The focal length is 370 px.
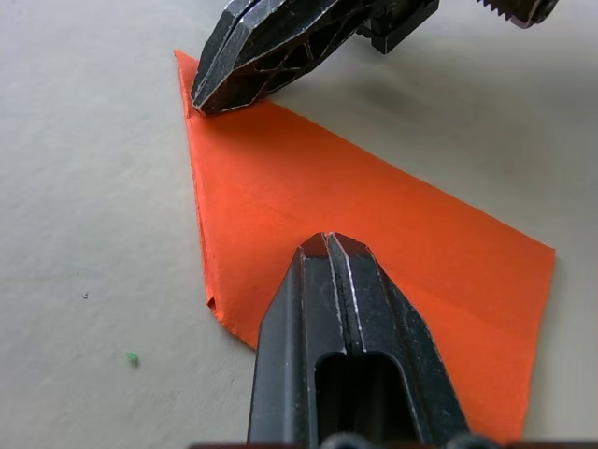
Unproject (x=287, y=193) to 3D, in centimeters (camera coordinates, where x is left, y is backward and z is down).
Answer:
(0.3, -10.7, -0.9)

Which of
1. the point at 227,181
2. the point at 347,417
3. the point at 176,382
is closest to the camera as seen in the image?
the point at 347,417

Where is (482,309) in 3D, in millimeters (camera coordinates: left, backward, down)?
(-52, -103, 24)

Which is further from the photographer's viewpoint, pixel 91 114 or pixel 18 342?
pixel 91 114

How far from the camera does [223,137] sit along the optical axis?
0.386ft

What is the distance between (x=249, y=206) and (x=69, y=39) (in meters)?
0.097

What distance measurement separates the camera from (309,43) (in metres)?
0.113

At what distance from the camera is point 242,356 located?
3.43 inches

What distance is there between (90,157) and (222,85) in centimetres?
4.4

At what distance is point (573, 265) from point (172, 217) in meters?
0.124

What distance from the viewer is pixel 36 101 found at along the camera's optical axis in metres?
0.115

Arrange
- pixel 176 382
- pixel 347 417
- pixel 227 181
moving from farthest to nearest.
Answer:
1. pixel 227 181
2. pixel 176 382
3. pixel 347 417

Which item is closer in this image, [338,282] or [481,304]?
[338,282]

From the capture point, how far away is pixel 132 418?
7.7 centimetres

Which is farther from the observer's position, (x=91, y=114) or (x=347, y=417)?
(x=91, y=114)

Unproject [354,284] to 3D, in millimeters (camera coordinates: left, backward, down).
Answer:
(-10, -68, 11)

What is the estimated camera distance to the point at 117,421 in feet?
0.252

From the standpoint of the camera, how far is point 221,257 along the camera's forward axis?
0.092 metres

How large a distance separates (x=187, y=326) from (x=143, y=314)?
0.011m

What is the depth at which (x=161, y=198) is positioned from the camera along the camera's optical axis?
0.104 meters

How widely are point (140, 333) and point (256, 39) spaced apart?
85 mm

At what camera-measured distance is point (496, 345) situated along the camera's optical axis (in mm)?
97

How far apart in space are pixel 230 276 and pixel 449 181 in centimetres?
8.3
